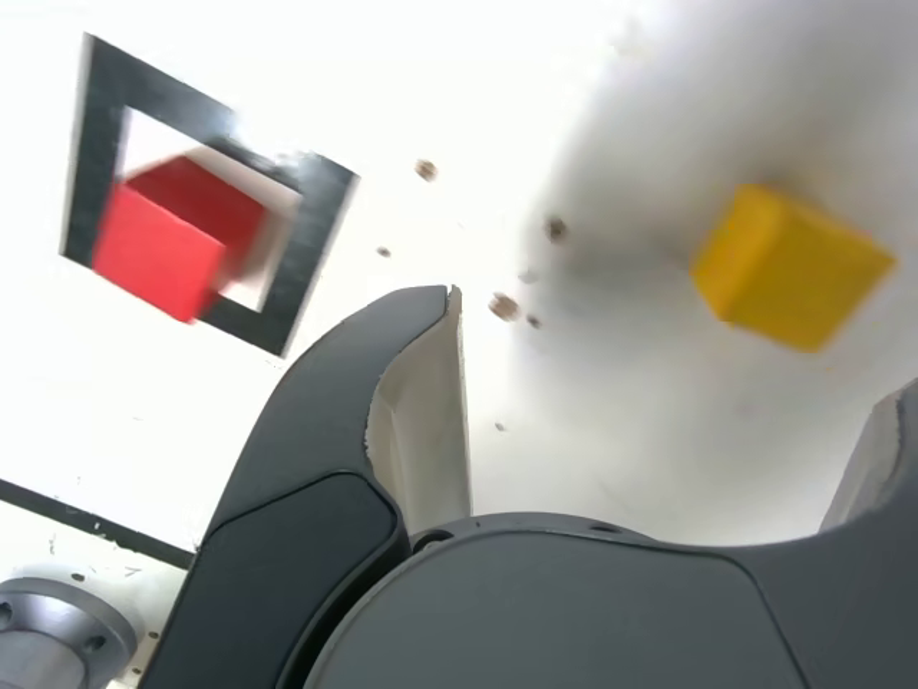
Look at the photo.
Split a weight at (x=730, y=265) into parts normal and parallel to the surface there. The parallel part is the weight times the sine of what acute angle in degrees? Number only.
90

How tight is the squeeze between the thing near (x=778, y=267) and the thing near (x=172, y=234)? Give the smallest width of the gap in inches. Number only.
6.6

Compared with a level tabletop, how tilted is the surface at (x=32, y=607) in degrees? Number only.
32

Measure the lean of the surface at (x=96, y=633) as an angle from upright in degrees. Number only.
61

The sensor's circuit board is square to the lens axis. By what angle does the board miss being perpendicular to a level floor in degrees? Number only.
59

